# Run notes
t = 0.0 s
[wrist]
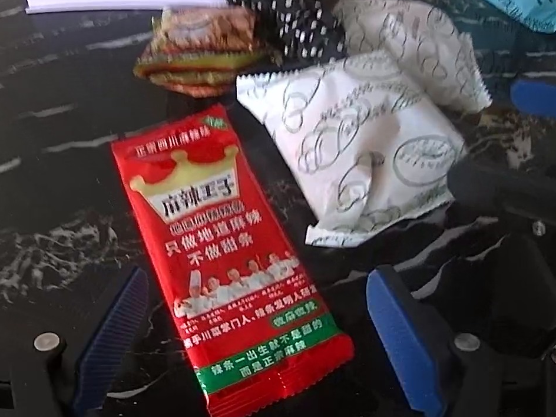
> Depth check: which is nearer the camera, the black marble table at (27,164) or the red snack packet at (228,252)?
Going with the red snack packet.
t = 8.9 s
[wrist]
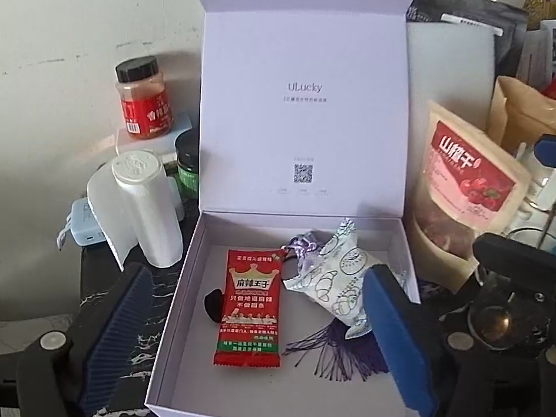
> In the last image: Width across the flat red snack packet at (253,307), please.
Around 5.6 centimetres across.
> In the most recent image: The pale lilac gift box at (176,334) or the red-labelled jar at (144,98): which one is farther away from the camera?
It would be the red-labelled jar.
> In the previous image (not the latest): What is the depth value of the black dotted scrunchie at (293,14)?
Roughly 18.4 centimetres from the viewpoint.
